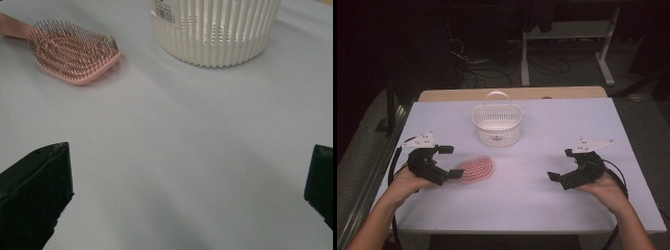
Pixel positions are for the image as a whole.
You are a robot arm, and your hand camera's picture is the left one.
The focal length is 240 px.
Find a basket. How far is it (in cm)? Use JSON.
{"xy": [216, 30], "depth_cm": 23.6}
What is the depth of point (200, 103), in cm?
23.9
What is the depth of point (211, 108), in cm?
23.3
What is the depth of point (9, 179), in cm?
6.5
